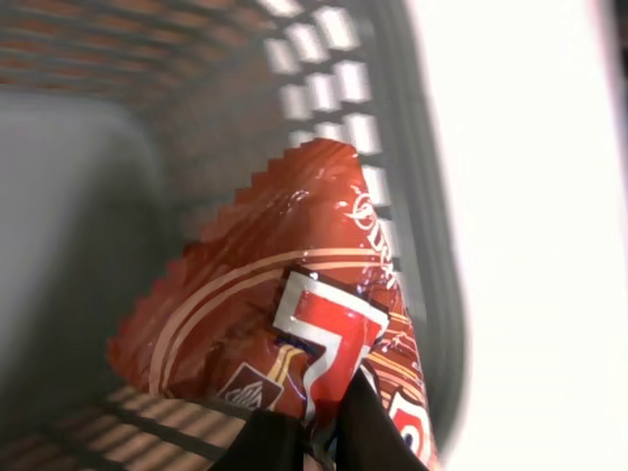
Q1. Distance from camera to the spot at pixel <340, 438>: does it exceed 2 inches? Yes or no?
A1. Yes.

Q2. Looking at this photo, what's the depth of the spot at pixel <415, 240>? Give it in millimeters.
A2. 274 millimeters.

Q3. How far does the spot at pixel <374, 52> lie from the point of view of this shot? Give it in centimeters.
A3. 26.9 centimeters.

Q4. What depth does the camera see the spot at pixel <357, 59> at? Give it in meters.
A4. 0.273 meters.

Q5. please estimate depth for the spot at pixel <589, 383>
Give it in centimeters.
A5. 48.2 centimeters.

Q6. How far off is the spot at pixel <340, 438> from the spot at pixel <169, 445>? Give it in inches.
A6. 8.7 inches.

